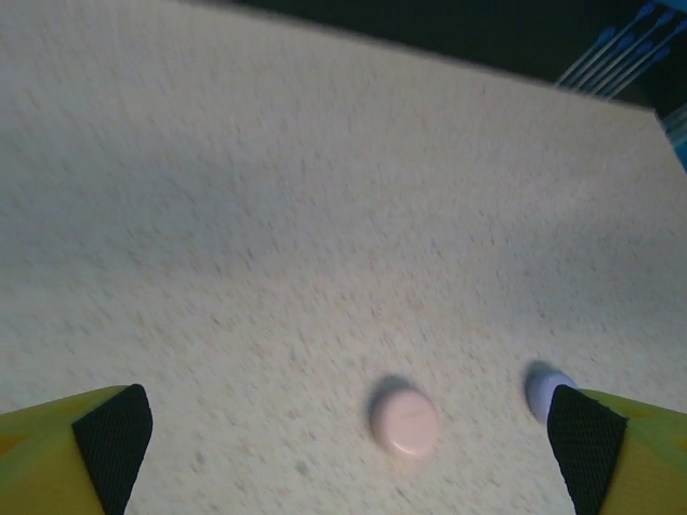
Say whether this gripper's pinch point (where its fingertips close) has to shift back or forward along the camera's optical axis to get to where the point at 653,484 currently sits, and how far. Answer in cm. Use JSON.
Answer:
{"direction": "back", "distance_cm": 2.9}

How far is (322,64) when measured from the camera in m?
0.434

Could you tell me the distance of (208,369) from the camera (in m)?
0.274

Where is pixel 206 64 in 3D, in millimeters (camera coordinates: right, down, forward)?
(-125, -175, 378)

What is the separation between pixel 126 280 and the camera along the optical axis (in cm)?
27.8

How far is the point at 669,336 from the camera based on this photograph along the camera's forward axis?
0.460 metres

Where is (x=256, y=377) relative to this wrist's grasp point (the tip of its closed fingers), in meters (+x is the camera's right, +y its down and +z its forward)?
(-0.061, 0.047, 0.190)

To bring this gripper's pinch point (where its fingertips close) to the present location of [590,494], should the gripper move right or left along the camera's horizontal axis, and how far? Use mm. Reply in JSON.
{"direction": "right", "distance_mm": 47}

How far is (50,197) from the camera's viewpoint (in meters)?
0.282

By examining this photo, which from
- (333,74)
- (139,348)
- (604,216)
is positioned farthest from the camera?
(604,216)

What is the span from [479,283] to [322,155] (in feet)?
0.617

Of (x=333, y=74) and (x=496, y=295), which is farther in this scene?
(x=333, y=74)

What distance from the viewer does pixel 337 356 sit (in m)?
0.310

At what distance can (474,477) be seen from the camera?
1.017 feet

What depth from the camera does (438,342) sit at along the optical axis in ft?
1.138

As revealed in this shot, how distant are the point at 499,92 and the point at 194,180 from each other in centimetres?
40.8

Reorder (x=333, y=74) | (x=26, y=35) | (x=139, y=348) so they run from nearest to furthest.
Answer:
(x=139, y=348) < (x=26, y=35) < (x=333, y=74)

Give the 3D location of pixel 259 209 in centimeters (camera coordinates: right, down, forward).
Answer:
(-6.8, -3.8, 33.7)

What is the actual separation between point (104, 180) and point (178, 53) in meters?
0.148

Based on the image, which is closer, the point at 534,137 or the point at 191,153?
the point at 191,153

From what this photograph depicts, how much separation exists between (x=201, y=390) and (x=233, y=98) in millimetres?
251

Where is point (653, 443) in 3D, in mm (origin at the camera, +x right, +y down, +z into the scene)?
(51, 31, 69)

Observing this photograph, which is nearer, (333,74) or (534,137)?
(333,74)

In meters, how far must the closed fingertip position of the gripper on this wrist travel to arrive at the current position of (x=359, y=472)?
0.220

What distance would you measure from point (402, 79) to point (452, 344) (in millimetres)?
301

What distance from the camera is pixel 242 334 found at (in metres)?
0.292

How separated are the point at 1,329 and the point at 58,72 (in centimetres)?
20.4
